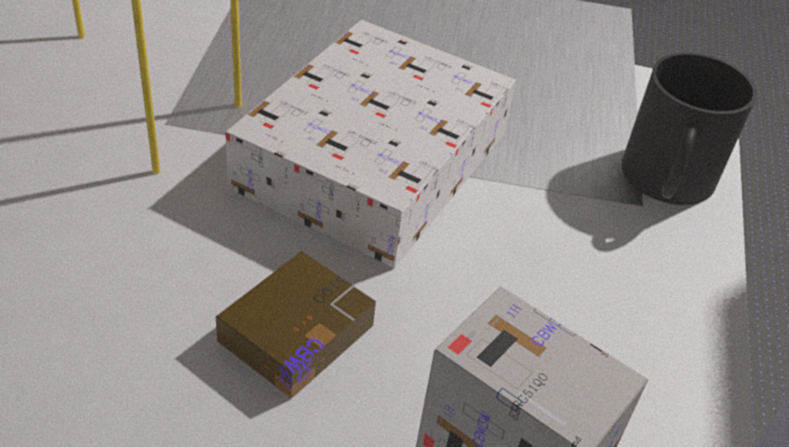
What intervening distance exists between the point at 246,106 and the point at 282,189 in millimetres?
154

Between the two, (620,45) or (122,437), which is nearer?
(122,437)

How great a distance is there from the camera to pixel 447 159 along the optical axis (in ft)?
2.40

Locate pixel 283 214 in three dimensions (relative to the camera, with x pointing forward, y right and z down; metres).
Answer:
(0.757, -0.092, -0.007)

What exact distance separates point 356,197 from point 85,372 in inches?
9.12

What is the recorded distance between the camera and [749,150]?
7.402 feet

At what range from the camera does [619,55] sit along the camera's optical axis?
981 mm

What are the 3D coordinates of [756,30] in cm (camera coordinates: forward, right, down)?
(268.0, 106.1, -56.5)

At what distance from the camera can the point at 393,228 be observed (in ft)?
2.29

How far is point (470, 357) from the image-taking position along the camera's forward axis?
0.48 metres

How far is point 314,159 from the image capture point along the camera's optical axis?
2.353 feet

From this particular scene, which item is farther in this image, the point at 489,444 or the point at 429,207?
the point at 429,207

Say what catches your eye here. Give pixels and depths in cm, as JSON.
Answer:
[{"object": "box", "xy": [295, 322], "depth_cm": 64.1}]

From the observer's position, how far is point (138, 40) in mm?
689

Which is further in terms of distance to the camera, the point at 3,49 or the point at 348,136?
the point at 3,49

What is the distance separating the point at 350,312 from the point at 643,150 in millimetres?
317

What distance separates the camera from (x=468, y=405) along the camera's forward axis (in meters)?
0.48

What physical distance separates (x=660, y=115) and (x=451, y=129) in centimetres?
17.7
